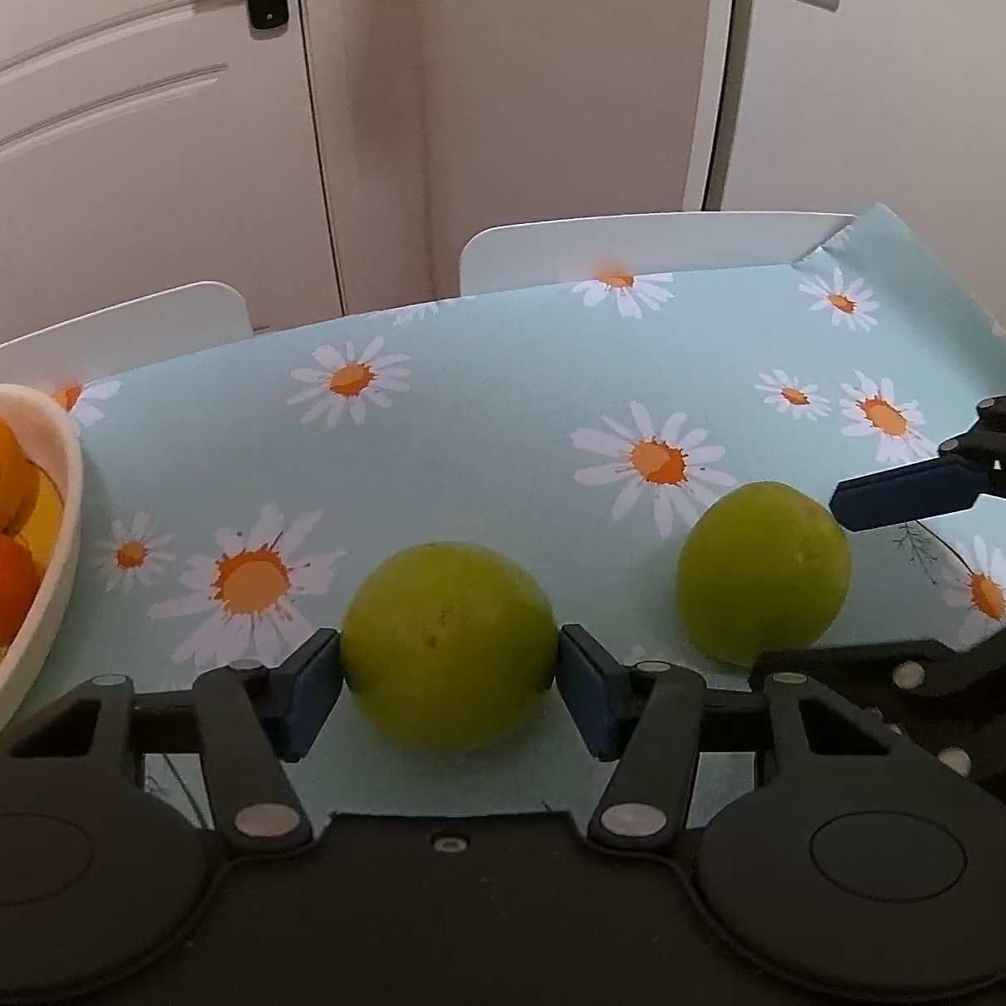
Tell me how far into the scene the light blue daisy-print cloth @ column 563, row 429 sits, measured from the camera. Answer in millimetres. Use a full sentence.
The distance from the camera to the light blue daisy-print cloth @ column 563, row 429 is 242 mm.
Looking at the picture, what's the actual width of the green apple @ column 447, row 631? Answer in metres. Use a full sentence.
Measured across, the green apple @ column 447, row 631 comes to 0.048 m.
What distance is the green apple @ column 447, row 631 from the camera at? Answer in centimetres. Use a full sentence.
The camera sees the green apple @ column 447, row 631 at a depth of 12.6 cm.
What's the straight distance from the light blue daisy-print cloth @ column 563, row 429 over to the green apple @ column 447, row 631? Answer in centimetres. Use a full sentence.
A string stretched from the light blue daisy-print cloth @ column 563, row 429 to the green apple @ column 447, row 631 would measure 13.6 cm.
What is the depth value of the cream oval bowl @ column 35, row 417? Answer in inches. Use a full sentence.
The distance between the lens and the cream oval bowl @ column 35, row 417 is 8.4 in.
